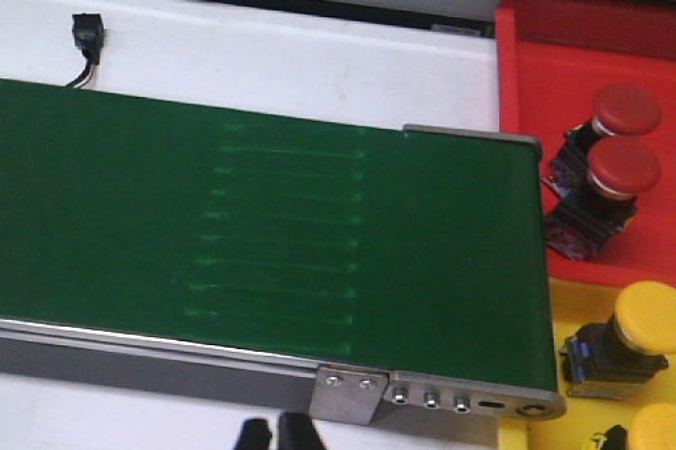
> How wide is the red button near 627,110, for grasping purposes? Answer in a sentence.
To grasp the red button near 627,110, the gripper must open about 3.7 centimeters.
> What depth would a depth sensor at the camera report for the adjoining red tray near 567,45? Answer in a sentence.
The distance from the camera to the adjoining red tray near 567,45 is 51.4 centimeters.
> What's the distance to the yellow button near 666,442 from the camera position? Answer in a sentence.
The distance from the camera to the yellow button near 666,442 is 28.1 centimeters.
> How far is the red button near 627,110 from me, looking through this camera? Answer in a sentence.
Seen from the camera, the red button near 627,110 lies at a depth of 37.5 centimeters.
